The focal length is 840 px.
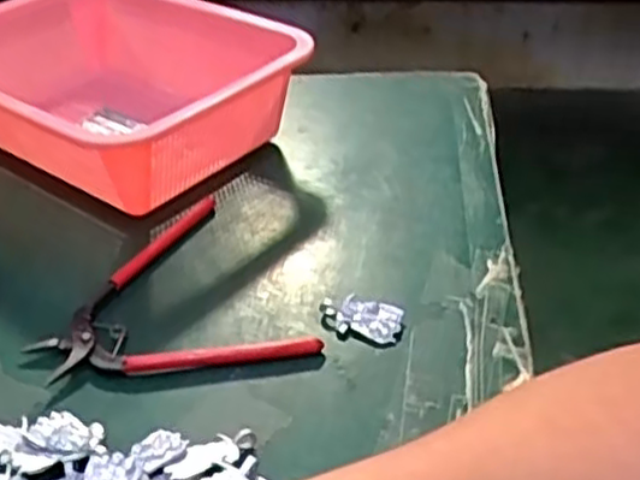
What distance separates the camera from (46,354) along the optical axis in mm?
427

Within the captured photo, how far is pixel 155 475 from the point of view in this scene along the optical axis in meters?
0.36

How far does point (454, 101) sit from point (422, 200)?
0.14 m

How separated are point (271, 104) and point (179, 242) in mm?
124

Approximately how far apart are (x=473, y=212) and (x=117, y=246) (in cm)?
22.2

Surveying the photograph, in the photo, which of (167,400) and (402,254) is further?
(402,254)

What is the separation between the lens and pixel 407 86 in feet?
2.20

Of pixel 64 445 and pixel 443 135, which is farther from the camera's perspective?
pixel 443 135

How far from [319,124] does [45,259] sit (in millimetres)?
236

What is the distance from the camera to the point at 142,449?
37.2 centimetres

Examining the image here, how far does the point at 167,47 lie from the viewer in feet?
2.19

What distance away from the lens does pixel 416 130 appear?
61.0 centimetres

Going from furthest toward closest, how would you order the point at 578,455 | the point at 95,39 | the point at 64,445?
1. the point at 95,39
2. the point at 64,445
3. the point at 578,455

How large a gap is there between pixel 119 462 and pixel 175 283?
0.14 meters

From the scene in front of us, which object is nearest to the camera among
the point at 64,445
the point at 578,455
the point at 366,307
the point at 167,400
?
the point at 578,455

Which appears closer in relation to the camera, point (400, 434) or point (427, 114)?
point (400, 434)

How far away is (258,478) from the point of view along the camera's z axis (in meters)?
0.36

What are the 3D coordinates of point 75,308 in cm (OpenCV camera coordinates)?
(-13.4, 3.8, 45.3)

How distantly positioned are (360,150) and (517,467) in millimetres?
334

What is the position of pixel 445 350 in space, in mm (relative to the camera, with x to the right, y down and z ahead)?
(63, 56, 431)

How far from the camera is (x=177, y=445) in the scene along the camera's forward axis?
0.37 metres

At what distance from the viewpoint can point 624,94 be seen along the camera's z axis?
2.62 meters

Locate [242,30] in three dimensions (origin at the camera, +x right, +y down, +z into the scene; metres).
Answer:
(-0.057, -0.152, 0.613)
